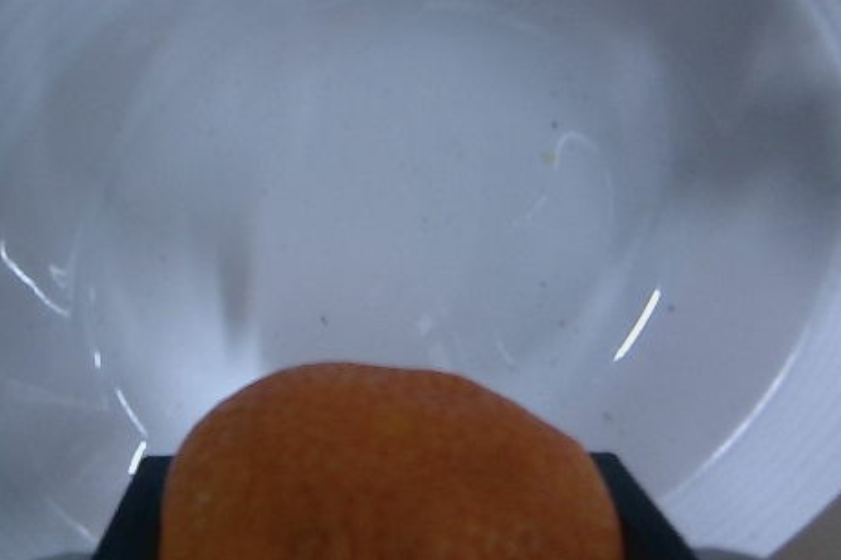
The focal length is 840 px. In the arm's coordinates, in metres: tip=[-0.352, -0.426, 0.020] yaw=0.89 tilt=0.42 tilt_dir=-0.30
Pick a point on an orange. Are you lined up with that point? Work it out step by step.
Orange: pixel (343, 491)
Where the gripper would land: (343, 400)
Error right in the image: about -0.013 m
Error up in the image: about 0.040 m (as if seen from straight overhead; perspective puts the point's pixel below the landing spot)
Image right, in the arm's axes = (cos(yaw), sin(yaw)) = (cos(0.89), sin(0.89)) = (0.629, 0.777)
Image up, in the arm's axes = (-sin(yaw), cos(yaw)) = (-0.777, 0.629)
Move = error right * image right + error up * image up = -0.013 * (0.629, 0.777) + 0.040 * (-0.777, 0.629) = (-0.039, 0.015) m
New position = tip + move = (-0.352, -0.426) + (-0.039, 0.015) = (-0.391, -0.411) m
Length of the move = sqrt((-0.039)^2 + 0.015^2) = 0.042 m
Lined up (within 0.02 m)? 0.042 >= 0.02, so no
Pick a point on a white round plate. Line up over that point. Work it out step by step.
White round plate: pixel (250, 62)
Where the gripper would land: (343, 400)
Error right in the image: about -0.018 m
Error up in the image: about 0.079 m
Image right, in the arm's axes = (cos(yaw), sin(yaw)) = (cos(0.89), sin(0.89)) = (0.629, 0.777)
Image up, in the arm's axes = (-sin(yaw), cos(yaw)) = (-0.777, 0.629)
Move = error right * image right + error up * image up = -0.018 * (0.629, 0.777) + 0.079 * (-0.777, 0.629) = (-0.073, 0.036) m
New position = tip + move = (-0.352, -0.426) + (-0.073, 0.036) = (-0.425, -0.390) m
Length of the move = sqrt((-0.073)^2 + 0.036^2) = 0.081 m
Lined up before the move (within 0.02 m)? 0.081 >= 0.02, so no
